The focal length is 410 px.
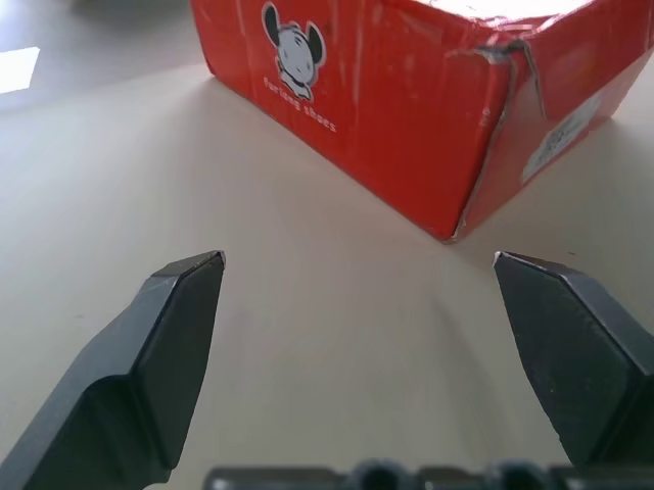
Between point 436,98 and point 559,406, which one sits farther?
point 436,98

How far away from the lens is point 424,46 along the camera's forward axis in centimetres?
12.4

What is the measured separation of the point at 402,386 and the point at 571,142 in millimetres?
151

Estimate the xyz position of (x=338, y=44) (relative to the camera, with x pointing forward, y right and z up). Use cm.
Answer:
(15.4, 0.4, 7.9)

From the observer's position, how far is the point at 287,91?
199mm

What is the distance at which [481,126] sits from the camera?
122 millimetres

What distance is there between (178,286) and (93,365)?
20mm

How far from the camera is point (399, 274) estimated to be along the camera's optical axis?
15.6cm

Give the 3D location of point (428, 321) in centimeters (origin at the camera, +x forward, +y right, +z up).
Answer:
(14.0, 3.5, -2.6)

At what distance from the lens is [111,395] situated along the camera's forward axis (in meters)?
0.06

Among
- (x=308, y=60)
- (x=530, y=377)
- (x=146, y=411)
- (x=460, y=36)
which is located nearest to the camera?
(x=146, y=411)

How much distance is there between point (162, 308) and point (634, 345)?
0.08 m

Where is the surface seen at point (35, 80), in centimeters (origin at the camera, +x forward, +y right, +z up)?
(24.9, -18.4, 10.6)

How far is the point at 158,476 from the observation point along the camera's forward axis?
0.07 meters

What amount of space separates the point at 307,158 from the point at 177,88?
0.347 ft

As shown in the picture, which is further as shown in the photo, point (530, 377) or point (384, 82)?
point (384, 82)

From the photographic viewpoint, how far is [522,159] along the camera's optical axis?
0.16 m

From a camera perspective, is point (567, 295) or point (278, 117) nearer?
point (567, 295)

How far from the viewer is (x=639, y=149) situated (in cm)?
20.1

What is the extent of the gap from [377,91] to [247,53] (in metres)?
0.10

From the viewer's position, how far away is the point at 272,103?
0.22 meters

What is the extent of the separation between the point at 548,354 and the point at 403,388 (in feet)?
0.18

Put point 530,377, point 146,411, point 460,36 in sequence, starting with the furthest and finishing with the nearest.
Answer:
1. point 460,36
2. point 530,377
3. point 146,411
